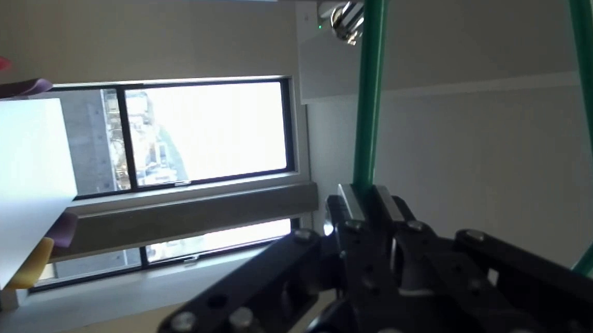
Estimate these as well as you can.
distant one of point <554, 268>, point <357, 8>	point <357, 8>
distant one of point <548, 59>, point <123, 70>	point <123, 70>
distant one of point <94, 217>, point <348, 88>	point <94, 217>
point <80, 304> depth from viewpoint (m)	4.31
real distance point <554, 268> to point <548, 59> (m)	1.27
